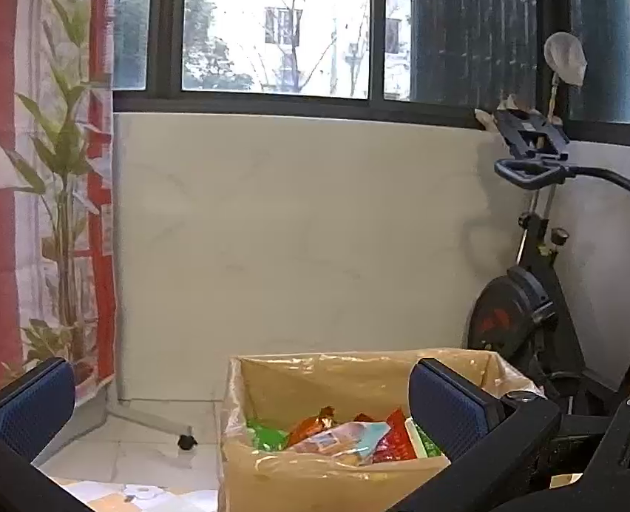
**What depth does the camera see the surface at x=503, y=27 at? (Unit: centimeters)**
The camera is 202 centimeters from the surface at x=503, y=27.

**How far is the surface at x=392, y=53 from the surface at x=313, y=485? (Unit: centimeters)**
It's about 183 centimeters.

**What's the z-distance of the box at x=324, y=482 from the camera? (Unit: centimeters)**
That's 39 centimeters.

